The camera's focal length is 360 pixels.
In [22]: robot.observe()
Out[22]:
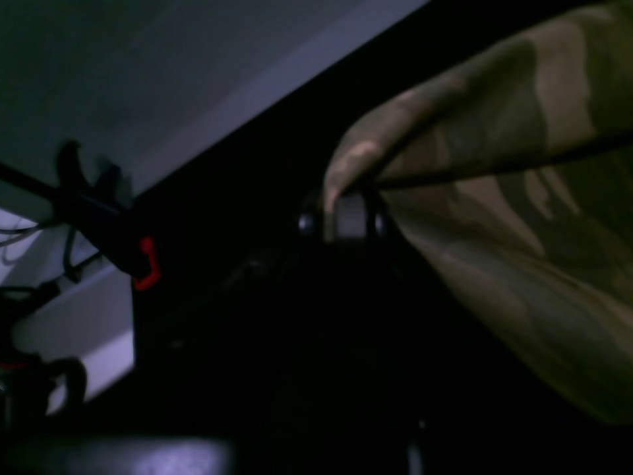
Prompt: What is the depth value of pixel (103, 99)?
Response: roughly 16 inches

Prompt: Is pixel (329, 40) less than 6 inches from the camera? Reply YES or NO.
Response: NO

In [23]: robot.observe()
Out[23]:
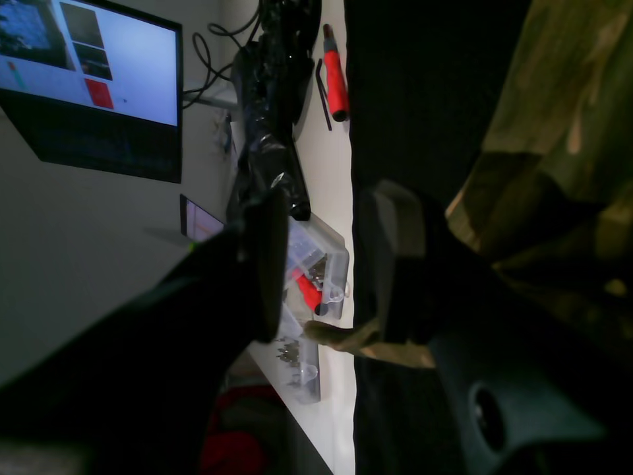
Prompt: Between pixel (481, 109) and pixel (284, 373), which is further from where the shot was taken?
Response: pixel (284, 373)

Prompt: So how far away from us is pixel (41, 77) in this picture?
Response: roughly 30 inches

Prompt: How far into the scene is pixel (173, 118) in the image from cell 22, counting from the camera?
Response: roughly 17 inches

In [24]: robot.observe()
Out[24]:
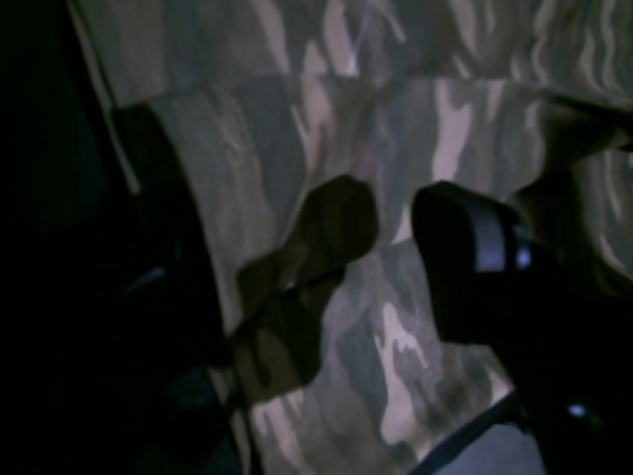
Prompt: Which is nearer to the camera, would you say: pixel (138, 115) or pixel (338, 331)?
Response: pixel (138, 115)

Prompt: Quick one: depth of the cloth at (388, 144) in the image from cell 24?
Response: roughly 6 inches

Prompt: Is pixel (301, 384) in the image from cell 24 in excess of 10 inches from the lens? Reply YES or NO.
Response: NO

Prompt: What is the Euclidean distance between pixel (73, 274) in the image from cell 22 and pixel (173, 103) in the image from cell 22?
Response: roughly 9 inches

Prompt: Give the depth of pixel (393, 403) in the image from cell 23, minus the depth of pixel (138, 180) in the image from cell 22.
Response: -7 inches

